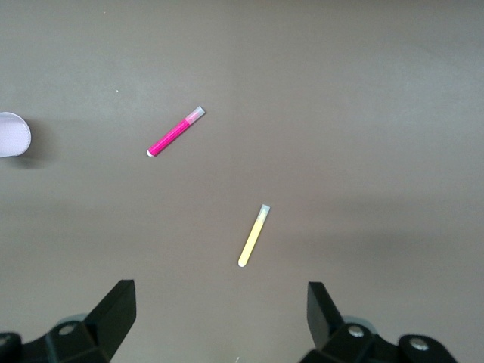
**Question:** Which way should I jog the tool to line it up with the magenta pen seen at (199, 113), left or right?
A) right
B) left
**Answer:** B)

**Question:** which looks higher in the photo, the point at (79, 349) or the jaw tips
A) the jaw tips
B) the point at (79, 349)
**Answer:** A)

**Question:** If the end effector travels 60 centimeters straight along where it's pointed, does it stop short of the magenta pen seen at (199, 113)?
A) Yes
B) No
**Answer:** B)

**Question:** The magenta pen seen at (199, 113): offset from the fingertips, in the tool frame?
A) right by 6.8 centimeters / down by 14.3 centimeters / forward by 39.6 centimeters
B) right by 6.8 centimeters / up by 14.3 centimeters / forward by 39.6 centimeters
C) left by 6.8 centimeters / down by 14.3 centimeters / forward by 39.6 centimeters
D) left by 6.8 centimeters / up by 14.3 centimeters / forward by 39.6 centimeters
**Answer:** D)

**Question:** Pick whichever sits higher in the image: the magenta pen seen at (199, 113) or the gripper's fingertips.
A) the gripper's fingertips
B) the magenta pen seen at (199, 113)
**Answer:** B)

